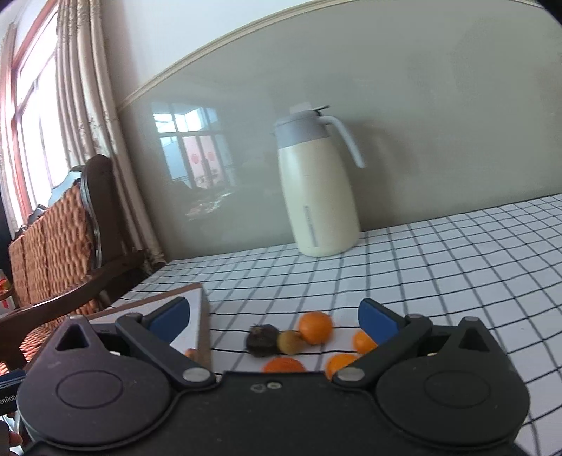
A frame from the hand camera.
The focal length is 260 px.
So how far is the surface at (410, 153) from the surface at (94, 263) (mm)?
887 mm
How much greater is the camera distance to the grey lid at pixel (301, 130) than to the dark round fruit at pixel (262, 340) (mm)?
164 mm
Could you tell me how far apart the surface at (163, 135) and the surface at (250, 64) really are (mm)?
325 mm
